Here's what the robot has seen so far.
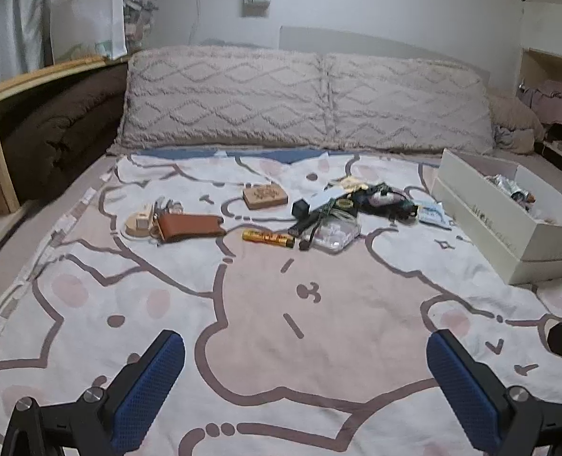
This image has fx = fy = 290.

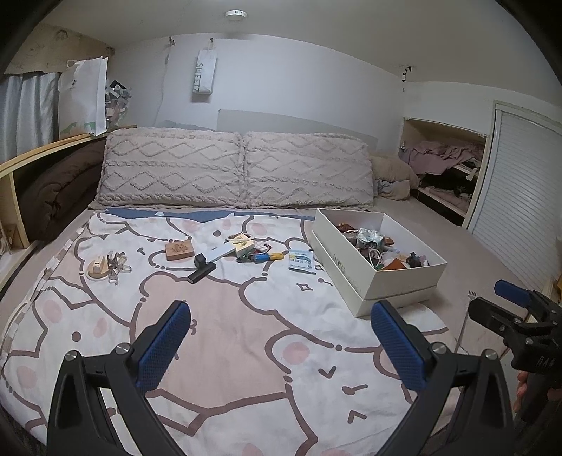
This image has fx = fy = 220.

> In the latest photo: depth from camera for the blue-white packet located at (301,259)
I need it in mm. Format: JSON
{"value_mm": 552}
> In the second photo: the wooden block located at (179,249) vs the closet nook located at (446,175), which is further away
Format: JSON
{"value": "closet nook"}
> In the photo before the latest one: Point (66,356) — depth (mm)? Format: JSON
{"value_mm": 226}
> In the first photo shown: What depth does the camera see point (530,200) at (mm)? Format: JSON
{"value_mm": 482}
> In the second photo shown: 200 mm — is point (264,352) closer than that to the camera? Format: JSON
{"value": false}
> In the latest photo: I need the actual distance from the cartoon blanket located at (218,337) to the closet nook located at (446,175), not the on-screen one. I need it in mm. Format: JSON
{"value_mm": 1670}
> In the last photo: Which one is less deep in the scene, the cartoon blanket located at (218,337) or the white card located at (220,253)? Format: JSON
{"value": "cartoon blanket"}
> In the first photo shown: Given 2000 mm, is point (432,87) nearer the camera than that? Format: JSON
{"value": true}
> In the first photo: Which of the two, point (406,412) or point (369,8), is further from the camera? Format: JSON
{"value": "point (369,8)"}
